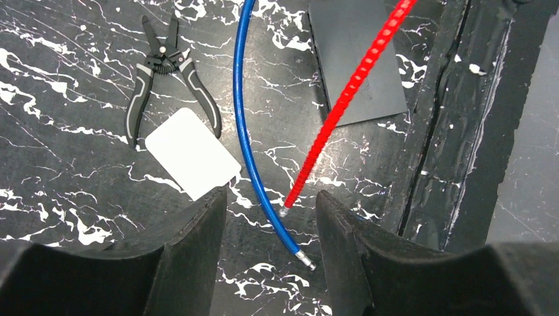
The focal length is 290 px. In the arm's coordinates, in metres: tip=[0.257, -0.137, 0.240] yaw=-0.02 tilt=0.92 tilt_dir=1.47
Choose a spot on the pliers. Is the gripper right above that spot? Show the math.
Pliers: pixel (165, 60)
Spot straight below the gripper: (254, 180)
Gap right in the picture ≈ -0.114 m
Gap up in the picture ≈ 0.152 m
Picture right, in the arm's axes = (cos(yaw), sin(yaw)) = (cos(-0.02), sin(-0.02)) = (1.000, -0.020)
Picture up, in the arm's axes = (-sin(yaw), cos(yaw)) = (0.020, 1.000)
Move = gap right × picture right + gap up × picture up = -0.114 × (1.000, -0.020) + 0.152 × (0.020, 1.000) = (-0.111, 0.154) m
New position = tip + move = (0.257, -0.137) + (-0.111, 0.154) = (0.146, 0.017) m
Length of the move = √((-0.111)² + 0.154²) = 0.190 m
Lined up (within 0.02 m)? 0.190 ≥ 0.02, so no
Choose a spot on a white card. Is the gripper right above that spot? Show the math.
White card: pixel (183, 145)
Spot straight below the gripper: (254, 180)
Gap right in the picture ≈ -0.086 m
Gap up in the picture ≈ 0.042 m
Picture right, in the arm's axes = (cos(yaw), sin(yaw)) = (cos(-0.02), sin(-0.02)) = (1.000, -0.020)
Picture up, in the arm's axes = (-sin(yaw), cos(yaw)) = (0.020, 1.000)
Move = gap right × picture right + gap up × picture up = -0.086 × (1.000, -0.020) + 0.042 × (0.020, 1.000) = (-0.085, 0.044) m
New position = tip + move = (0.257, -0.137) + (-0.085, 0.044) = (0.172, -0.093) m
Length of the move = √((-0.085)² + 0.044²) = 0.096 m
Lined up (within 0.02 m)? 0.096 ≥ 0.02, so no
